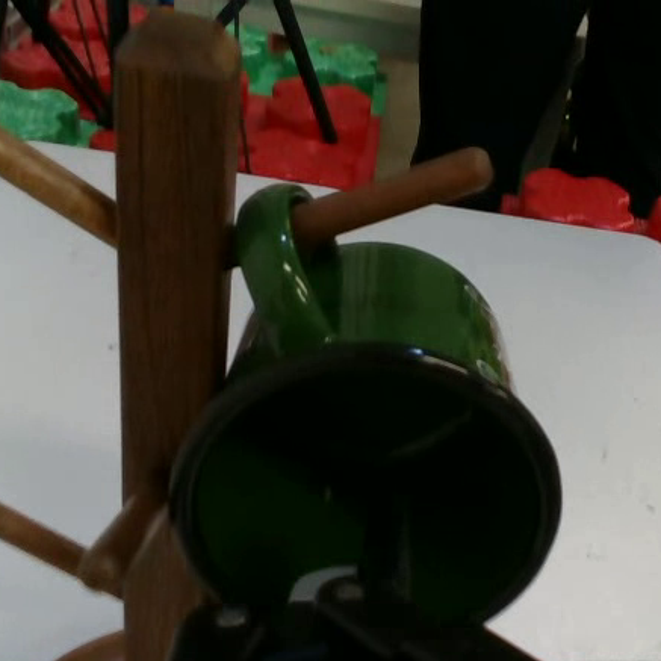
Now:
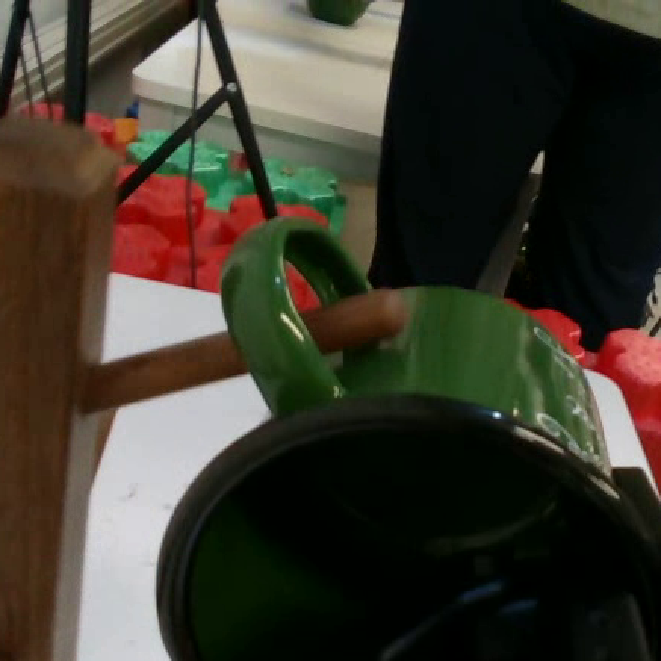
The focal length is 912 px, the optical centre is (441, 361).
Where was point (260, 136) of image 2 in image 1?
[299, 16]
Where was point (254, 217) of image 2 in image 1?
[298, 101]
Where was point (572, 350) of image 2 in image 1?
[620, 217]
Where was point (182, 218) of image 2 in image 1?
hidden
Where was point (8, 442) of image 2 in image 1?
[168, 293]
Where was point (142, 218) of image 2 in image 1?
hidden
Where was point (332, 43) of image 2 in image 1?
out of view
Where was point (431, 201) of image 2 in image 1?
[474, 73]
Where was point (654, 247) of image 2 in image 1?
out of view
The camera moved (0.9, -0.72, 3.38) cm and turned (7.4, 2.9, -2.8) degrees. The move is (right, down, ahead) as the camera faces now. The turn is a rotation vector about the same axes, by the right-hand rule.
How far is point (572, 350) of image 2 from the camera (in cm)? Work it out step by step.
Match in image 1: (620, 217)
Lens distortion: small
Without the rotation = (620, 217) rotated by (-7.4, -2.9, 2.8) degrees = (575, 344)
Parallax in y = 344 - 350 = -6 px, too small to triangulate
Depth by eye ~ 98.1 cm
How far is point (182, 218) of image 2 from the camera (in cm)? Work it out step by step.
Match in image 1: hidden, so can't triangulate
Depth by eye ~ 108.3 cm
